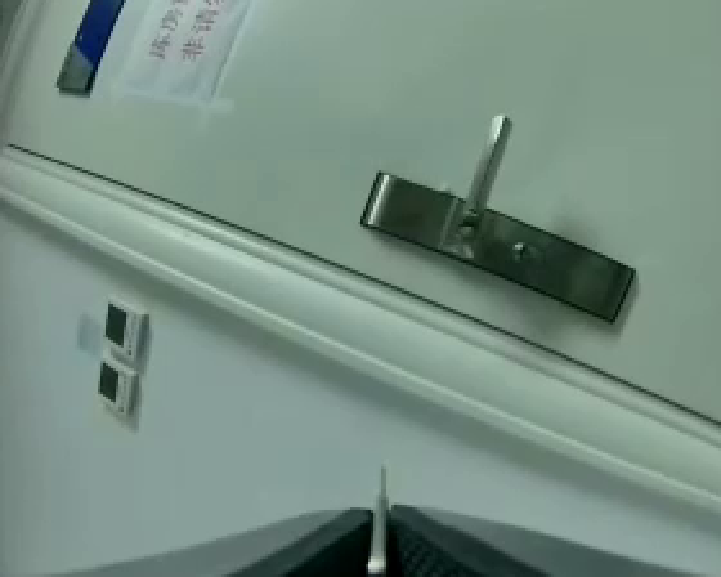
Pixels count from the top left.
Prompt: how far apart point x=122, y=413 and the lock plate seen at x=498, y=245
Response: 66.5cm

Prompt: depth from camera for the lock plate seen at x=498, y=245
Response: 42.7cm

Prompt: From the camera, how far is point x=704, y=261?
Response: 36.6cm

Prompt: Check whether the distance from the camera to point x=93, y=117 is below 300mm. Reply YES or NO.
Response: NO

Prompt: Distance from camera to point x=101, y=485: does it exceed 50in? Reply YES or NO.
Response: NO

